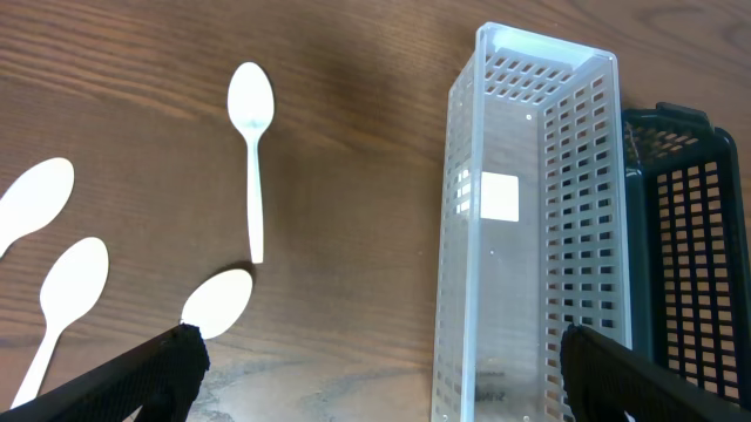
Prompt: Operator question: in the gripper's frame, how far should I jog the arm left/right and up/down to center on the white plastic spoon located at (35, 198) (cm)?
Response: 25.6 cm to the left; 4.3 cm down

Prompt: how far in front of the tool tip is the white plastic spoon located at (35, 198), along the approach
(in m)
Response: 0.186 m

